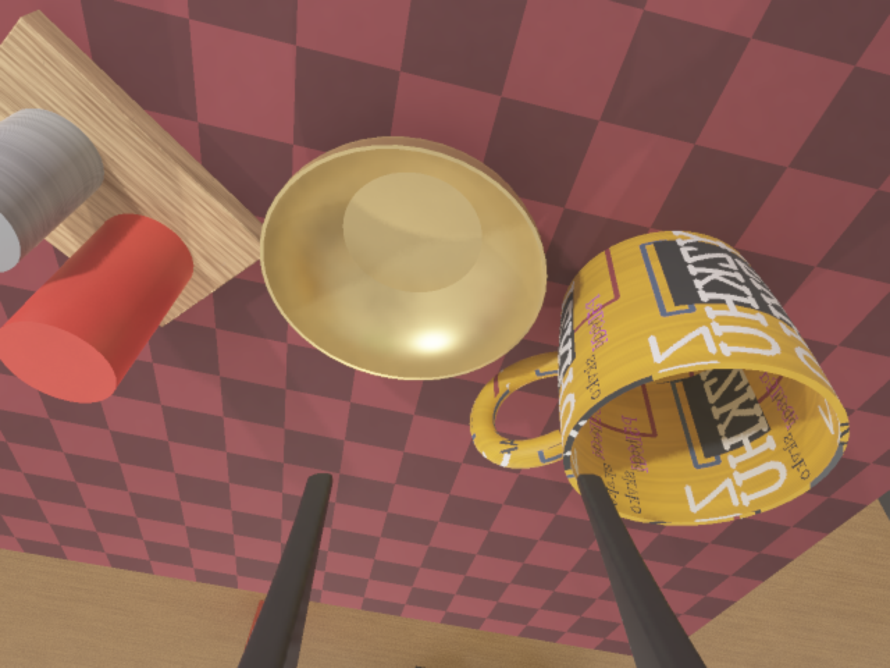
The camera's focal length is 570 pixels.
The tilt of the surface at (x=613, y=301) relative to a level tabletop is 87 deg.
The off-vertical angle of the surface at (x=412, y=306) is 57 deg.
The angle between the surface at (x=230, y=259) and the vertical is 90 deg.
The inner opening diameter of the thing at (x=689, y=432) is 7.9 cm.
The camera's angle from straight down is 42 deg.
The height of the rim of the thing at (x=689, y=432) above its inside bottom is 6.4 cm.
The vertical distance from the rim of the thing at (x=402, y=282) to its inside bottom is 2.7 cm.
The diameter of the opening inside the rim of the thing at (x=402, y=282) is 9.3 cm.
